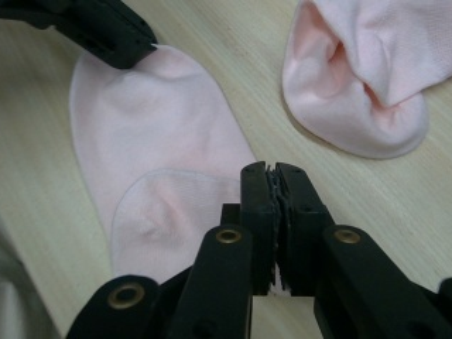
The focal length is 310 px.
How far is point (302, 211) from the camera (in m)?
0.074
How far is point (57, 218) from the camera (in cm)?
14.8
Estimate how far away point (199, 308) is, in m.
0.050
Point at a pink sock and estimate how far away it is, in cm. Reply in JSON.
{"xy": [375, 50], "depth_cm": 13.8}
